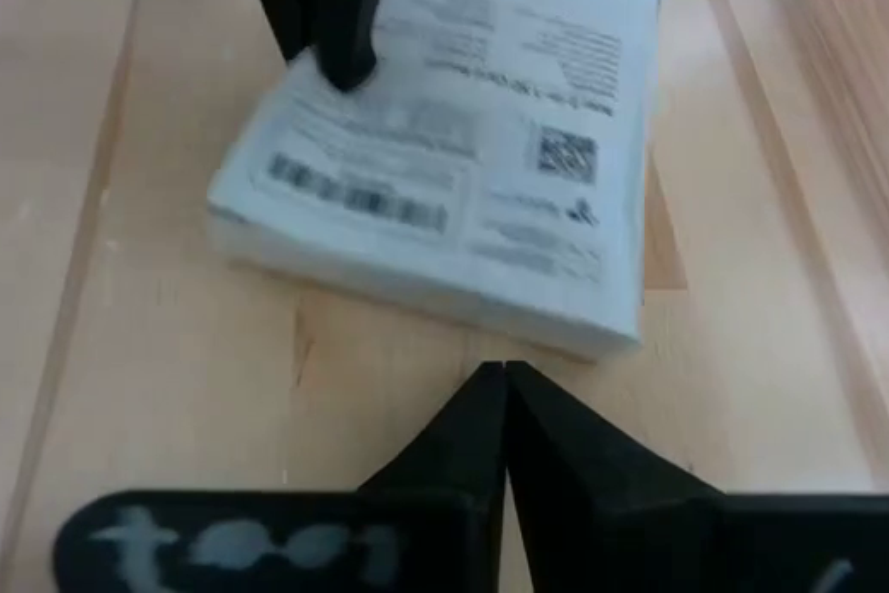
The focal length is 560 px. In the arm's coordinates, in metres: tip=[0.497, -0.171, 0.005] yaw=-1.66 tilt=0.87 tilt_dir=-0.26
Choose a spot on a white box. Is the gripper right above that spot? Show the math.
White box: pixel (436, 190)
Where the gripper would land: (507, 388)
Offset right in the image: about -0.016 m
Offset up in the image: about 0.043 m
Image right, in the arm's axes = (cos(yaw), sin(yaw)) = (cos(-1.66), sin(-1.66)) = (-0.089, -0.996)
Image up, in the arm's axes = (-sin(yaw), cos(yaw)) = (0.996, -0.089)
Move = offset right * image right + offset up * image up = -0.016 * (-0.089, -0.996) + 0.043 * (0.996, -0.089) = (0.044, 0.012) m
Target = tip + move = (0.497, -0.171) + (0.044, 0.012) = (0.541, -0.159) m
Distance to move = sqrt(0.044^2 + 0.012^2) = 0.046 m
Lined up (within 0.02 m)? 0.046 >= 0.02, so no
